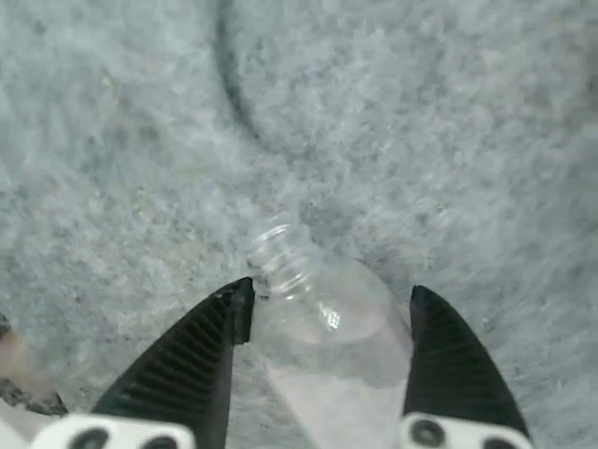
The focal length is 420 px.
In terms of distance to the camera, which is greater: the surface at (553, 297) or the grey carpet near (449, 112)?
The surface at (553, 297)
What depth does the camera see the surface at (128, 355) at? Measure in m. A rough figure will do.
0.16 m
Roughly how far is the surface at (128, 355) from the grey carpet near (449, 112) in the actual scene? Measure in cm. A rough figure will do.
14 cm
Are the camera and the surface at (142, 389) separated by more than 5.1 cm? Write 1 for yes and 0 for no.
1
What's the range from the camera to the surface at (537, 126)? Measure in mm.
116 mm
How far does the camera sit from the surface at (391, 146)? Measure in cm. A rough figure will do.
12 cm
